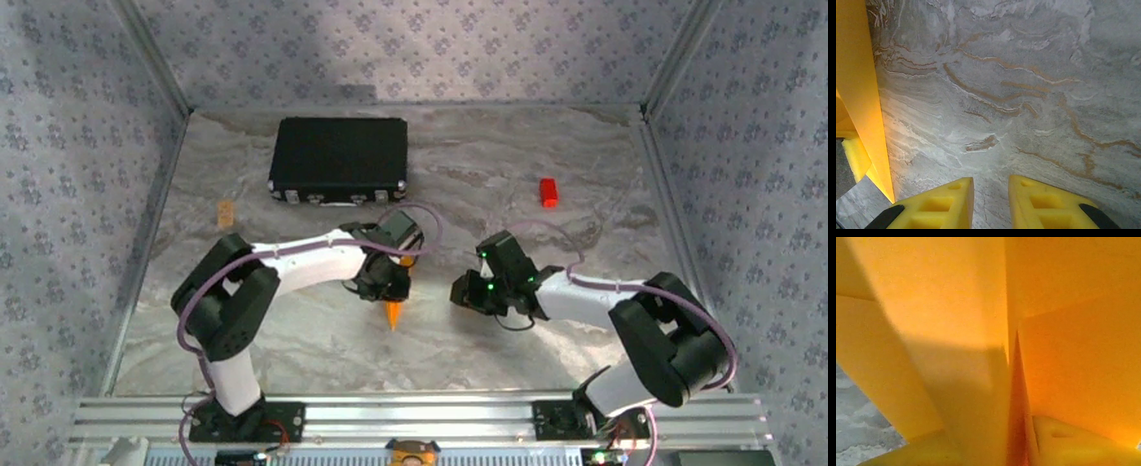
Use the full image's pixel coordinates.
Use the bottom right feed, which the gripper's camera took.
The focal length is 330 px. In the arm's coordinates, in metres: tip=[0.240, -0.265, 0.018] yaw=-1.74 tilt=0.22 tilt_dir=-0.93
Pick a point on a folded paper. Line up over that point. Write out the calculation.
Folded paper: pixel (1104, 261)
Going straight down, the gripper lands at: (1010, 426)
Error right in the image ≈ 0.018 m
Error up in the image ≈ 0.051 m
Image right, in the arm's axes = (cos(yaw), sin(yaw)) = (cos(-1.74), sin(-1.74)) = (-0.168, -0.986)
Image up, in the arm's axes = (-sin(yaw), cos(yaw)) = (0.986, -0.168)
Move = error right * image right + error up * image up = 0.018 * (-0.168, -0.986) + 0.051 * (0.986, -0.168) = (0.047, -0.026) m
Target = tip + move = (0.240, -0.265) + (0.047, -0.026) = (0.287, -0.291) m
Length of the move = sqrt(0.047^2 + (-0.026)^2) = 0.054 m
Lined up to begin with (within 0.02 m)? 0.054 >= 0.02, so no
